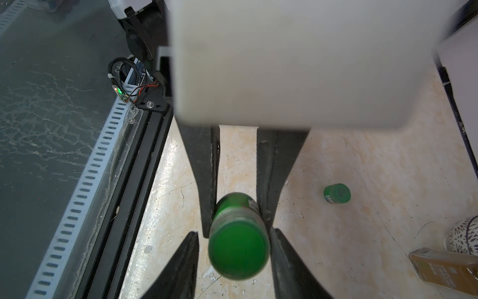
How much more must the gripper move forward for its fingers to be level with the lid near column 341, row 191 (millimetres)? 180 millimetres
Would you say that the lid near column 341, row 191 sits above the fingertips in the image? yes
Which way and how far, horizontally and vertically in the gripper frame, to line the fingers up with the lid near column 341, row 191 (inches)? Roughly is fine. 8 inches to the right and 5 inches down
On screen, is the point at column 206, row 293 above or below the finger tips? below
